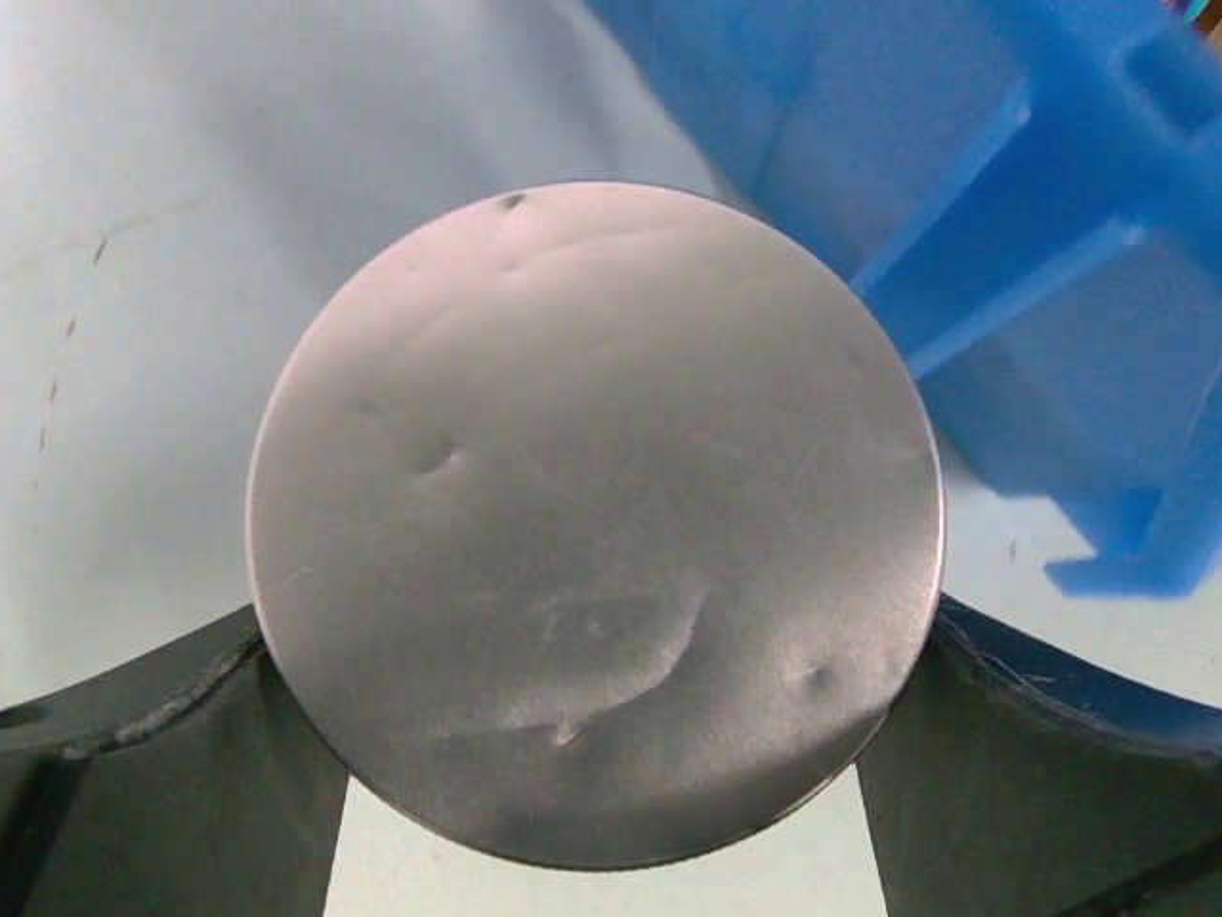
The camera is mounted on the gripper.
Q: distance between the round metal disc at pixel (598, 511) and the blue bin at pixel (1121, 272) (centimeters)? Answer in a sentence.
A string stretched from the round metal disc at pixel (598, 511) to the blue bin at pixel (1121, 272) would measure 7.5 centimeters.
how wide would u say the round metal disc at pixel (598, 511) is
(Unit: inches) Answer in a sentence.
Side to side, the width of the round metal disc at pixel (598, 511) is about 3.1 inches.
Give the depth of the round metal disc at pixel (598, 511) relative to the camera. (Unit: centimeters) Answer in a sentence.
Relative to the camera, the round metal disc at pixel (598, 511) sits at a depth of 9.4 centimeters.
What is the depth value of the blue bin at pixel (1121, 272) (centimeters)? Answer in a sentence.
The blue bin at pixel (1121, 272) is at a depth of 10.5 centimeters.
